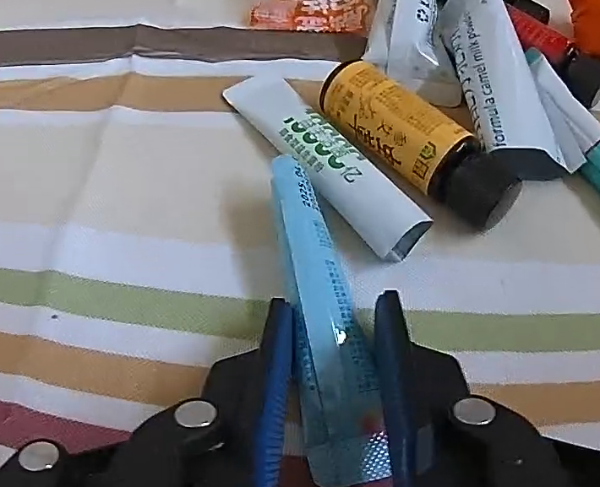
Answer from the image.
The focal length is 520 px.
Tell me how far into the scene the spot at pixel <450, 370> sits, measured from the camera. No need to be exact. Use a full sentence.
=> The spot at pixel <450, 370> is at a depth of 92 mm.
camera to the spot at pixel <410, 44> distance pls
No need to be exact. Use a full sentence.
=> The estimated depth of the spot at pixel <410, 44> from the camera is 182 mm.
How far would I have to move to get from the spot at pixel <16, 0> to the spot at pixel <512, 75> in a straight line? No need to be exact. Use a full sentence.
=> The segment joining the spot at pixel <16, 0> and the spot at pixel <512, 75> has a length of 277 mm.
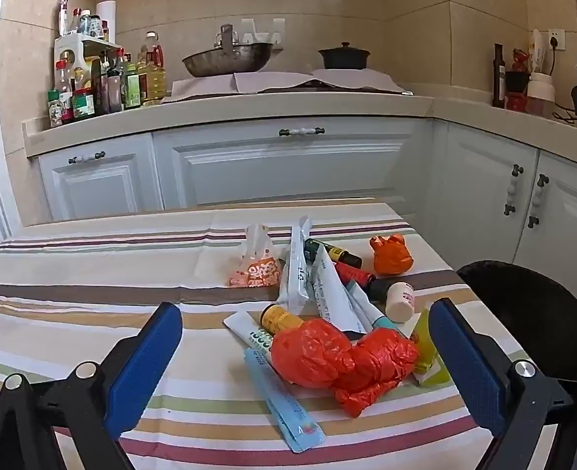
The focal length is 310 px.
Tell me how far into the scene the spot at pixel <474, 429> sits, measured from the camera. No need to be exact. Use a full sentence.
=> The spot at pixel <474, 429> is at a depth of 145 mm.
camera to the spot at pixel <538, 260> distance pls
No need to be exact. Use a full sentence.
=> The estimated depth of the spot at pixel <538, 260> from the camera is 488 mm.
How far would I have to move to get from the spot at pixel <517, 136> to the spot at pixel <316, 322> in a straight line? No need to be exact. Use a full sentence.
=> The segment joining the spot at pixel <517, 136> and the spot at pixel <316, 322> has a length of 605 mm.
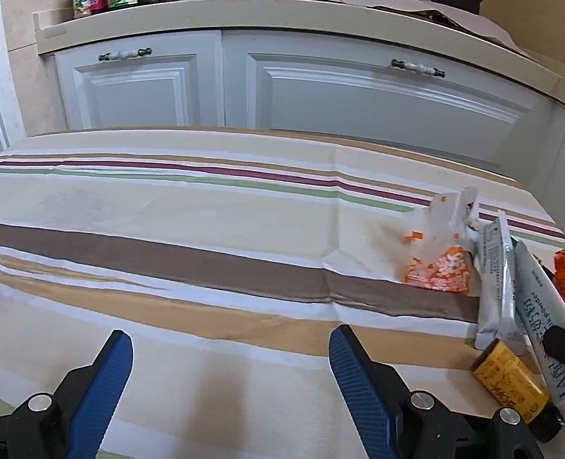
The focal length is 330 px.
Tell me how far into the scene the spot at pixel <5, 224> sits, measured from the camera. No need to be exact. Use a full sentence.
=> The spot at pixel <5, 224> is at a depth of 222 mm.
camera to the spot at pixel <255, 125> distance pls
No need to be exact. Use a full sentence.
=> The estimated depth of the spot at pixel <255, 125> from the camera is 687 mm.
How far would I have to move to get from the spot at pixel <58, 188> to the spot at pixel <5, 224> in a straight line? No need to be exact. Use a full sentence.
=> The segment joining the spot at pixel <58, 188> and the spot at pixel <5, 224> has a length of 68 mm.
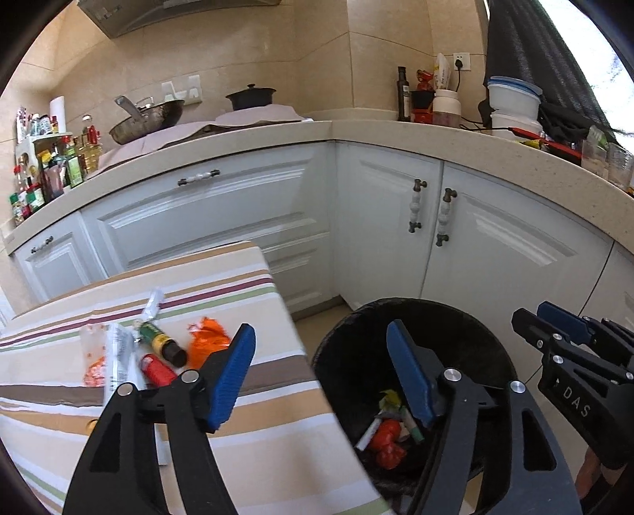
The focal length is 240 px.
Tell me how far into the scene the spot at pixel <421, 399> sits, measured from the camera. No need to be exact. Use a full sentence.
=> The spot at pixel <421, 399> is at a depth of 70 mm.
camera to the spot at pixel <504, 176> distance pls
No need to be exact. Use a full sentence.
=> The estimated depth of the spot at pixel <504, 176> from the camera is 261 mm.
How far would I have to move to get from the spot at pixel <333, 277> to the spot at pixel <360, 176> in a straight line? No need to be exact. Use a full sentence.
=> The segment joining the spot at pixel <333, 277> and the spot at pixel <360, 176> has a length of 449 mm.
